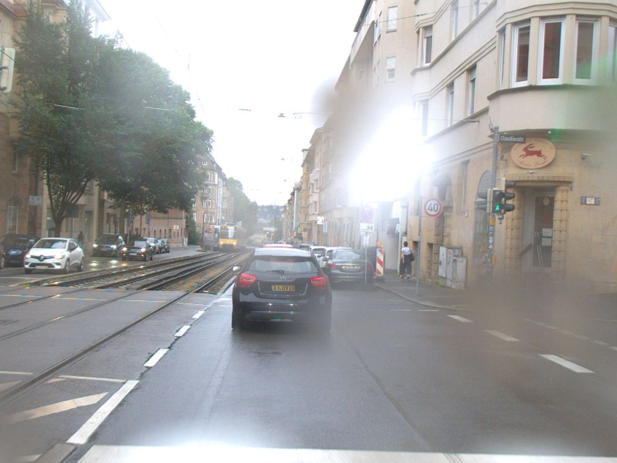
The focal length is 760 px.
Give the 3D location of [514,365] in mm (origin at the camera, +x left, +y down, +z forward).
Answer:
(-2741, 1697, 10070)

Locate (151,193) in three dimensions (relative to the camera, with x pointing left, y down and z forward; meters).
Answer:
(14.51, -3.30, 69.80)

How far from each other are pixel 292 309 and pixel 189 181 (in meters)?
52.6

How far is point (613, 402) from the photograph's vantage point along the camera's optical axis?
7.67 metres

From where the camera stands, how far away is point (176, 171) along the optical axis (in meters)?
66.0

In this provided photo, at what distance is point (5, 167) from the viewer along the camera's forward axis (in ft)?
148

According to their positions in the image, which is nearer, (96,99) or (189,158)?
(96,99)

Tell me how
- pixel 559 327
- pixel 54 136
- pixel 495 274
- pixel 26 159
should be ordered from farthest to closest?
1. pixel 26 159
2. pixel 54 136
3. pixel 495 274
4. pixel 559 327

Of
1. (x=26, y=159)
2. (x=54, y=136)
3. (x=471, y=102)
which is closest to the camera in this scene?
(x=471, y=102)

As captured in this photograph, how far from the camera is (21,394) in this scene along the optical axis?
7.08 metres

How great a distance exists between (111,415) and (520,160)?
16.8 m

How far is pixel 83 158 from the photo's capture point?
4196cm

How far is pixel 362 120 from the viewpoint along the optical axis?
193 ft

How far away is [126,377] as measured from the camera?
8.17 m

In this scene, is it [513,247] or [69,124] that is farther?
[69,124]

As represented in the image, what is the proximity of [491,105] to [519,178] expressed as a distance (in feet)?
7.95

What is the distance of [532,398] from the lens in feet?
25.4

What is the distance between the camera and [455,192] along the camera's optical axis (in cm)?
2836

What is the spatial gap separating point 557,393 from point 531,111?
13.9 m

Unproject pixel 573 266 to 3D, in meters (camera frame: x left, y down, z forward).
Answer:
(-7.23, 0.91, 20.70)

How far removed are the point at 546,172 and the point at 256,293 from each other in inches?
440

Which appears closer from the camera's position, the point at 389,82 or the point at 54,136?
the point at 54,136

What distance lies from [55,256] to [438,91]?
17.5 metres
